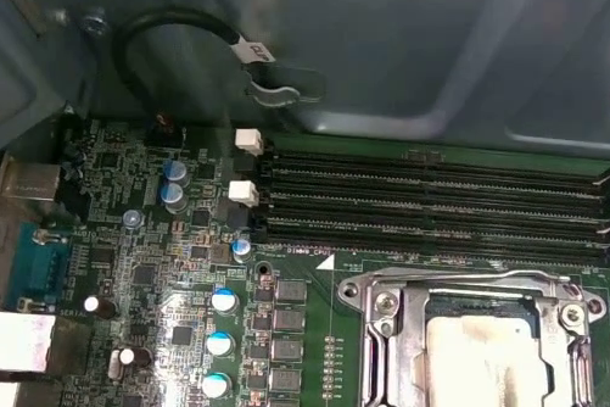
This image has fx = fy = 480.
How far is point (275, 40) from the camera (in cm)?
15.2
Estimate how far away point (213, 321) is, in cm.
17.5
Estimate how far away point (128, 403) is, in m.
0.166
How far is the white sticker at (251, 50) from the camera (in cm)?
15.5
